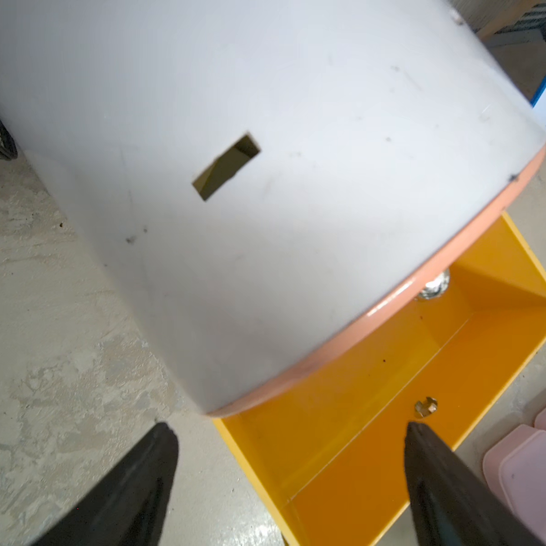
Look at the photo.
The gripper's remaining advance to be level with the shiny gold knob @ <424, 408> is 8.7 centimetres.
The TCP must translate sideways to align with the shiny gold knob @ <424, 408>, by 9.2 centimetres to the right.
